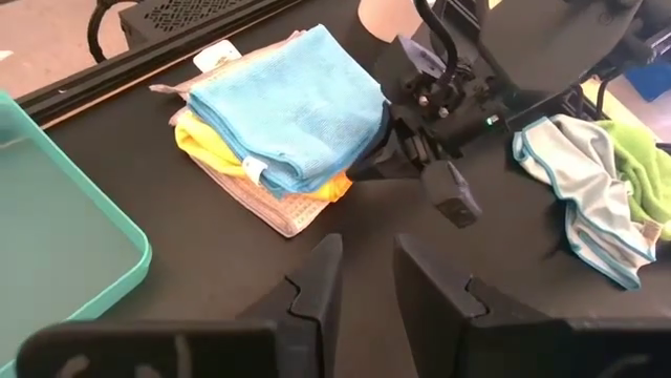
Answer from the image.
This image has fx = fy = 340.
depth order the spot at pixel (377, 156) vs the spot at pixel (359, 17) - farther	The spot at pixel (359, 17).
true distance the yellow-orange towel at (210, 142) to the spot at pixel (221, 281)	0.128 metres.
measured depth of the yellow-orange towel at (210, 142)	0.315 metres.
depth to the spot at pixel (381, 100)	0.396 metres.
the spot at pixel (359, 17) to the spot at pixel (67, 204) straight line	0.436 metres.
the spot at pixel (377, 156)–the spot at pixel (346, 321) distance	0.160 metres.
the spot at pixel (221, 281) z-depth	0.306 metres.
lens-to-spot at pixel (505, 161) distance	0.485 metres.
